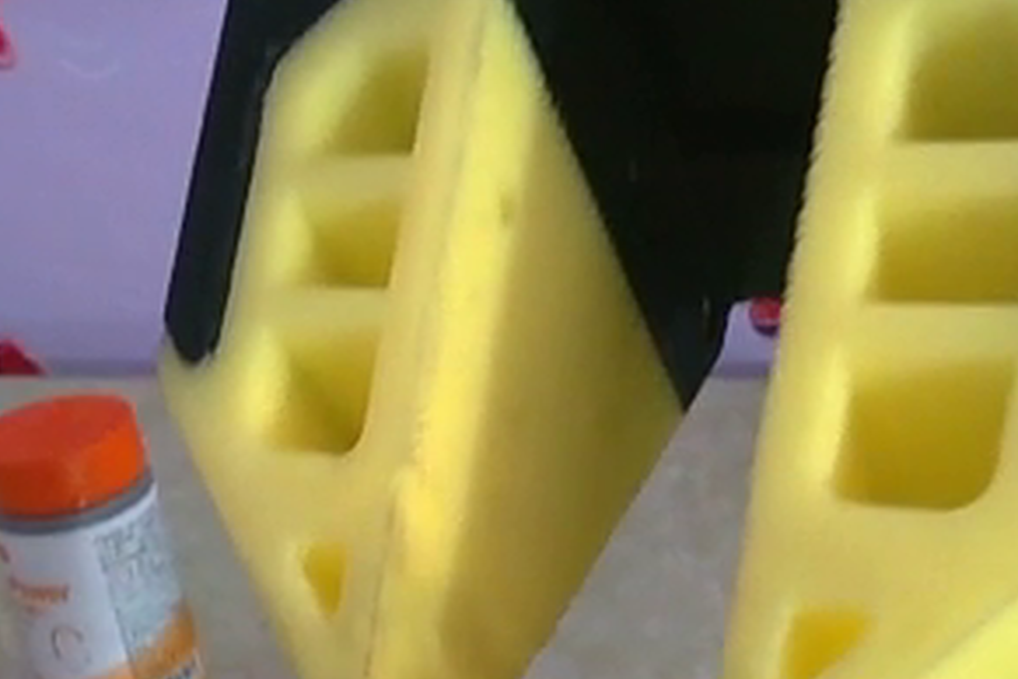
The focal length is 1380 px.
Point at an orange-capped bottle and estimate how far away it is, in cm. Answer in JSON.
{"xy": [61, 467], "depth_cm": 41.6}
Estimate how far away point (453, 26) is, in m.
0.105
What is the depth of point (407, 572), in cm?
9.9
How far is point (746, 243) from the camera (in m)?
0.152
